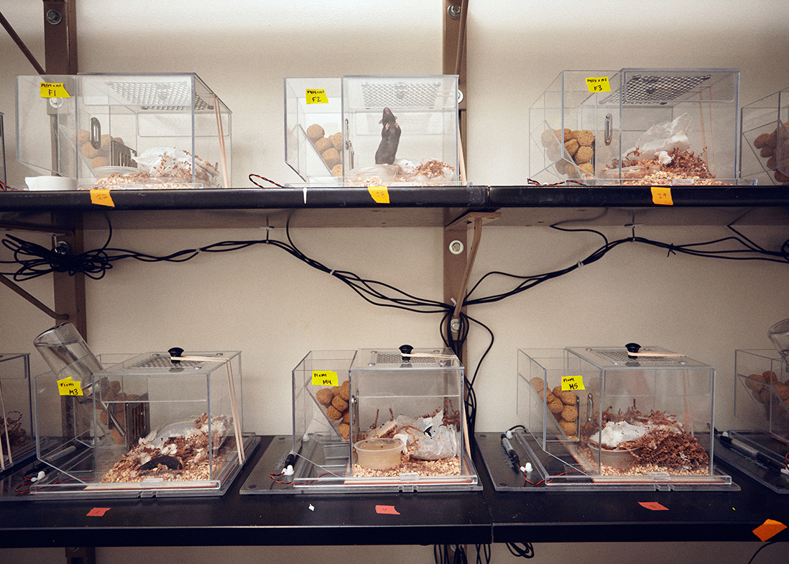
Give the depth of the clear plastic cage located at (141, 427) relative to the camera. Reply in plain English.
Looks like 30.1 inches.
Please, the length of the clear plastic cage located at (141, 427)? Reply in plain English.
Around 11.8 inches, longest side.
